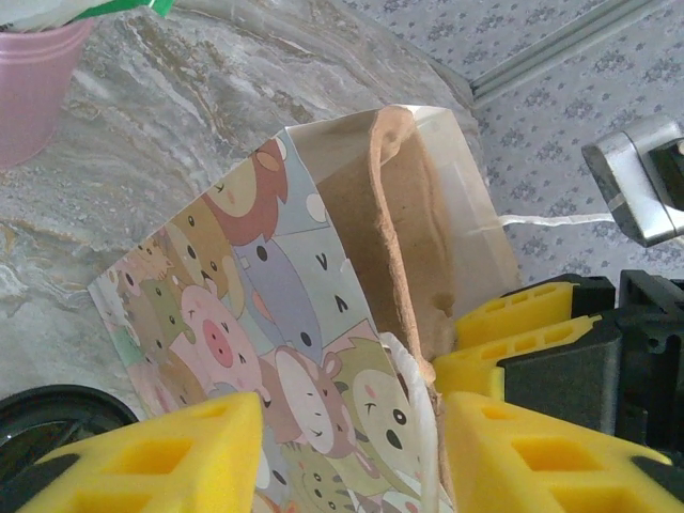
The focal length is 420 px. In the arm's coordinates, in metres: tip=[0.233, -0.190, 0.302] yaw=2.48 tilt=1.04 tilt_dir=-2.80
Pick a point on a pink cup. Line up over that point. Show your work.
Pink cup: pixel (39, 61)
Spot straight below the gripper: (122, 413)
Gap right in the picture ≈ -0.076 m
Gap up in the picture ≈ 0.165 m
Picture right, in the arm's axes = (cos(yaw), sin(yaw)) = (cos(2.48), sin(2.48)) = (-0.789, 0.614)
Picture up, in the arm's axes = (-sin(yaw), cos(yaw)) = (-0.614, -0.789)
Move = gap right × picture right + gap up × picture up = -0.076 × (-0.789, 0.614) + 0.165 × (-0.614, -0.789) = (-0.041, -0.177) m
Goal = tip + move = (0.233, -0.190) + (-0.041, -0.177) = (0.192, -0.367) m
Length of the move = √((-0.041)² + (-0.177)²) = 0.182 m
Lined up before the move (within 0.02 m)? 0.182 ≥ 0.02, so no
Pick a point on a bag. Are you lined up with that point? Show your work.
Bag: pixel (241, 296)
Spot straight below the gripper: (122, 413)
Gap right in the picture ≈ 0.018 m
Gap up in the picture ≈ 0.049 m
Picture right, in the arm's axes = (cos(yaw), sin(yaw)) = (cos(2.48), sin(2.48)) = (-0.789, 0.614)
Picture up, in the arm's axes = (-sin(yaw), cos(yaw)) = (-0.614, -0.789)
Move = gap right × picture right + gap up × picture up = 0.018 × (-0.789, 0.614) + 0.049 × (-0.614, -0.789) = (-0.044, -0.028) m
Goal = tip + move = (0.233, -0.190) + (-0.044, -0.028) = (0.189, -0.218) m
Length of the move = √((-0.044)² + (-0.028)²) = 0.052 m
Lined up (within 0.02 m)? 0.052 ≥ 0.02, so no
